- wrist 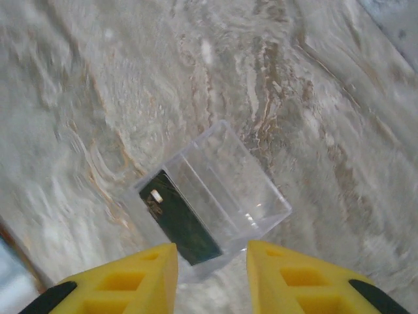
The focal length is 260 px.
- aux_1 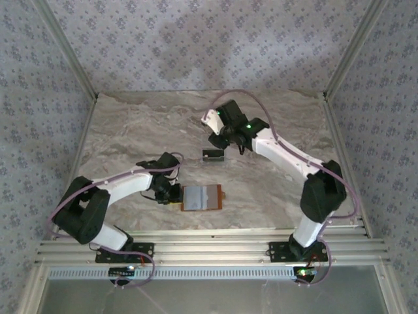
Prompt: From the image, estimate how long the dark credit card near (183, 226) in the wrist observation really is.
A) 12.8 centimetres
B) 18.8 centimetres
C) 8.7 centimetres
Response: C

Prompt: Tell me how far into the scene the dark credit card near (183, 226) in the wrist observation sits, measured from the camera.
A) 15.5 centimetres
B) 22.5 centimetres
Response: B

